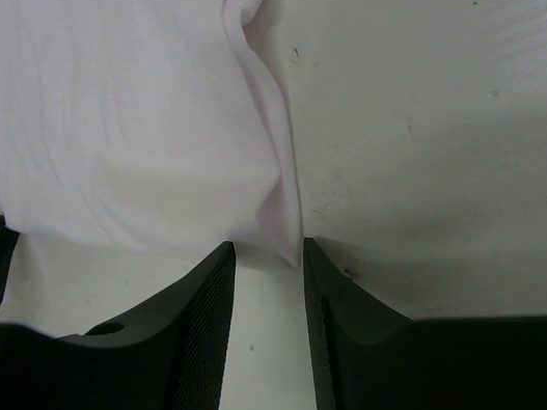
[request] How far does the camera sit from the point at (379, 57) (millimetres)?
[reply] 117 millimetres.
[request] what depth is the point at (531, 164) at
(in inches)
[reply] 3.8 inches.
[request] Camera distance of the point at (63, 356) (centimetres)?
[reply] 3.9 centimetres.
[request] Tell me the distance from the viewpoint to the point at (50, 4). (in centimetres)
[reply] 24.3 centimetres.
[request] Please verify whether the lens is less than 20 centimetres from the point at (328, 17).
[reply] Yes.
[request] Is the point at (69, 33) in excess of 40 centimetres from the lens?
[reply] No.
